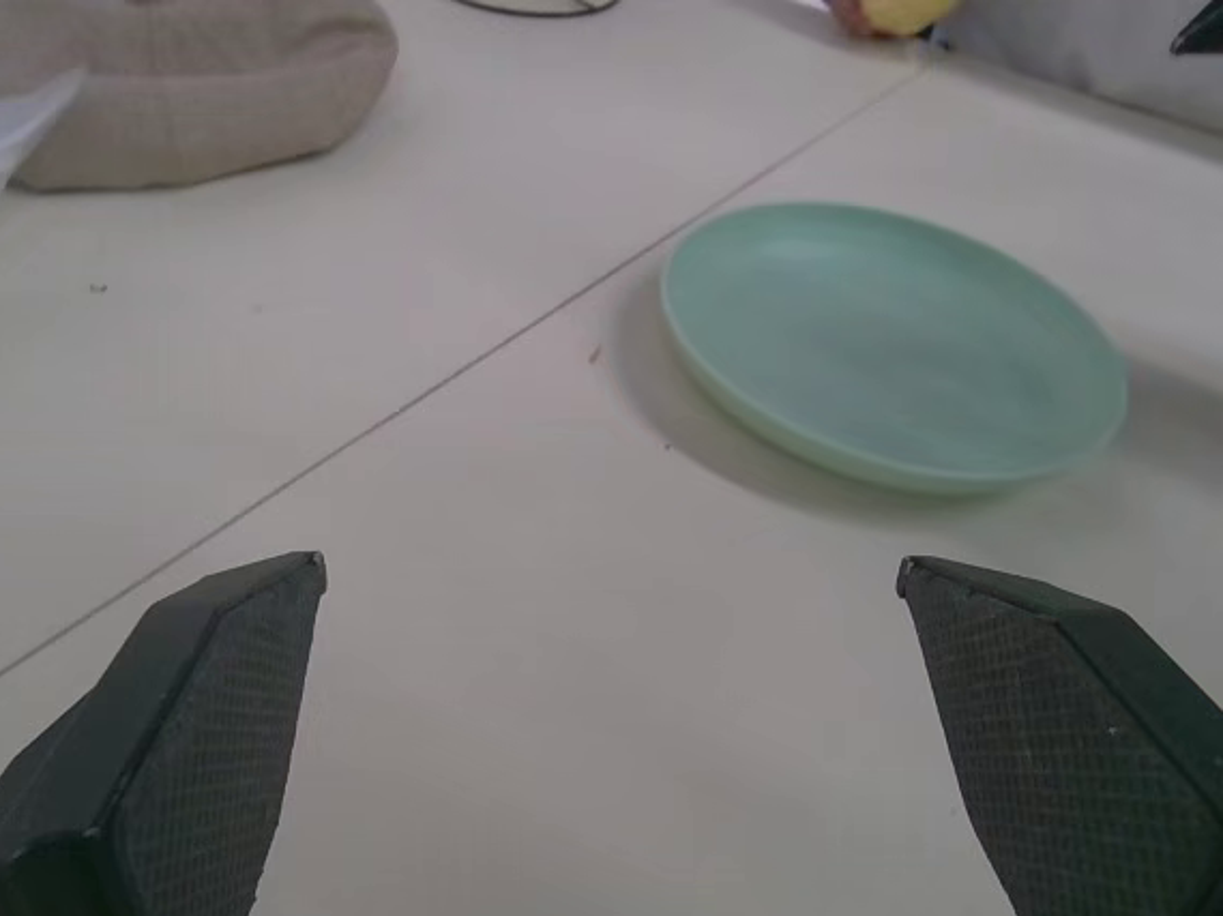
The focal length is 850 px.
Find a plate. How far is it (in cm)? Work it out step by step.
Location: (876, 391)
Opposite edges: (662, 285), (1122, 417)
Size in the image = sqrt((1122 - 662)^2 + (417 - 285)^2) = 479 px
Physical size: about 18.2 cm
Depth = focal length * physical size / size in the image = 850 * 18.2 / 479 = 32.3 cm
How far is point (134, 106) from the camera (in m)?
0.39
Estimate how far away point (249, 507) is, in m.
0.28
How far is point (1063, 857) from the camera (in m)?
0.07
